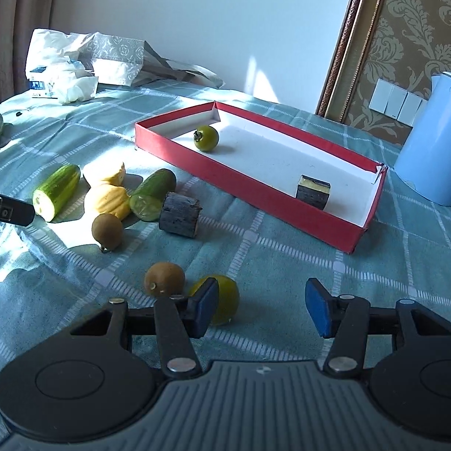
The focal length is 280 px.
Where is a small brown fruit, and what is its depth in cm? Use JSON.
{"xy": [166, 277], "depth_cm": 17.9}
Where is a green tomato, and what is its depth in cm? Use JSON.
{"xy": [206, 138], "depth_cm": 34.9}
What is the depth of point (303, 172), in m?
0.381
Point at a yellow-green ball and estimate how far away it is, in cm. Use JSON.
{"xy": [229, 297], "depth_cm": 15.4}
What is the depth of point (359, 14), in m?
0.518
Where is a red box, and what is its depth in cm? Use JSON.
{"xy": [168, 143], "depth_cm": 31.0}
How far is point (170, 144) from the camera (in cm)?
30.8
